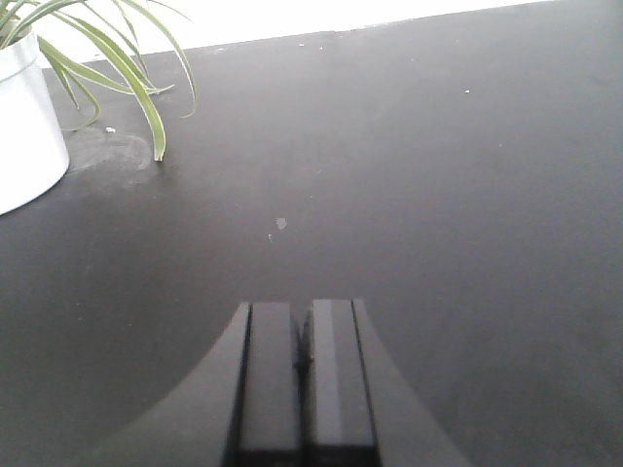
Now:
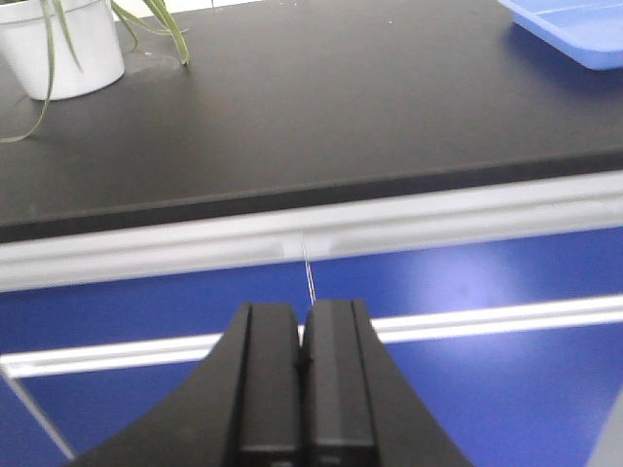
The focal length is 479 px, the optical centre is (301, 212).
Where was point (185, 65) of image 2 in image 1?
[158, 163]
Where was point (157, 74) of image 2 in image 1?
[115, 176]
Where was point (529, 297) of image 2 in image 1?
out of view
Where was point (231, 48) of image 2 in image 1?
[228, 126]
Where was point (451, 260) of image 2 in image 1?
out of view
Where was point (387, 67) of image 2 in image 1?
[483, 200]
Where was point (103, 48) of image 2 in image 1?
[29, 144]
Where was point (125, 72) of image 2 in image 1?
[69, 169]
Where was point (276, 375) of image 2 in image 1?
on the gripper
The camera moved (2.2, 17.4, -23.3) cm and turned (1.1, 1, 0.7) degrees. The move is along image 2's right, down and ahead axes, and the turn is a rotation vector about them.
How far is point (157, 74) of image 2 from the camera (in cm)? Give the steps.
In image 1: (115, 176)
Lens distortion: small
Corrected for the turn = (115, 176) rotated by (-1.1, -1, -0.7) degrees = (105, 187)
Disparity in y = 187 - 74 = 113 px
Pixels from centre = 187 - 212 = -25 px
Depth = (focal length * move down - pixels from centre * move ahead) / disparity = (479 * 17.4 - (-25) * (-23.3)) / 113 = (8334.6 - 582.5) / 113 = 7752.1 / 113 = 68.6 cm
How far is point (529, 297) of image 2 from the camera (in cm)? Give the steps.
In image 1: out of view, so can't triangulate
Estimated depth ≈ 51.1 cm
